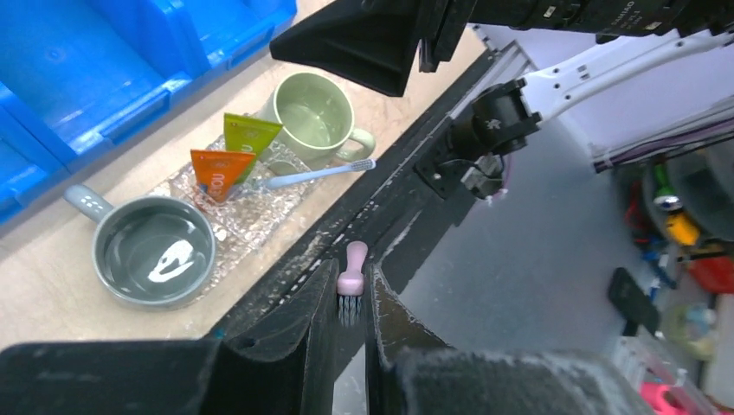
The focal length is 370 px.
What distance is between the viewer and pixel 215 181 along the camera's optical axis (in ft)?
1.041

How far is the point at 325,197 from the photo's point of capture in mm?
479

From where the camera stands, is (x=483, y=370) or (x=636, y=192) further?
(x=636, y=192)

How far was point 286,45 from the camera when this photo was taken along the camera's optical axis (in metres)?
0.205

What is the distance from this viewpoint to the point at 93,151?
336mm

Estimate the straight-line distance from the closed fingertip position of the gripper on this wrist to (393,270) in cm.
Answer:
35.0

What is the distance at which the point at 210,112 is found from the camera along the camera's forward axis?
0.436 metres

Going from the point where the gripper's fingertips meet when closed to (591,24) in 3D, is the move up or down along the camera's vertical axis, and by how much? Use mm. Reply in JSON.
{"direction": "up", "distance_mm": 119}

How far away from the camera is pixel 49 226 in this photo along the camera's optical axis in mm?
344

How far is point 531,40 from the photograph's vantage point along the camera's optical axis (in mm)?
714

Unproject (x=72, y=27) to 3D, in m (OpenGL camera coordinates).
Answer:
(-0.314, 0.191, -0.387)

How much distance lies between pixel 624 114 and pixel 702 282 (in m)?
2.275

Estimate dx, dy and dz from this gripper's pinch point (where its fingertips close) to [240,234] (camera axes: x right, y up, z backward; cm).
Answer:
(-11.3, 0.1, -19.3)

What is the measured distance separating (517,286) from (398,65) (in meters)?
0.474

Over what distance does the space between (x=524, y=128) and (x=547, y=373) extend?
1.584ft

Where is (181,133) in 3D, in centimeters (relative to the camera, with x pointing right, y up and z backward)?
(-21.3, 8.5, -41.5)

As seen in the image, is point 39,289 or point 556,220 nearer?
point 39,289

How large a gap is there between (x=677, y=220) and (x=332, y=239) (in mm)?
653

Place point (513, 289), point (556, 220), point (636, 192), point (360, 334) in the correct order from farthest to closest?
point (636, 192) → point (556, 220) → point (513, 289) → point (360, 334)

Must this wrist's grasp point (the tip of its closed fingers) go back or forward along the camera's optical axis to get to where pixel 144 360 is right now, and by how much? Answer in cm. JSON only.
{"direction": "back", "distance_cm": 11.6}

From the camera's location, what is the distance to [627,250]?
2.422ft

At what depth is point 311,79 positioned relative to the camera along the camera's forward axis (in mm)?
412

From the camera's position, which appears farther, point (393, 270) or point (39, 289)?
point (393, 270)

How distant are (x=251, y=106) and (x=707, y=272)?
2.793 meters

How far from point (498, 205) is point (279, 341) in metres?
0.580

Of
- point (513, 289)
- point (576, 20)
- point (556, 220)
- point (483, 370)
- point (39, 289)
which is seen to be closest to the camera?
point (483, 370)

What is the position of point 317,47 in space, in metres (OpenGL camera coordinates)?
(-0.030, 0.090, -0.206)
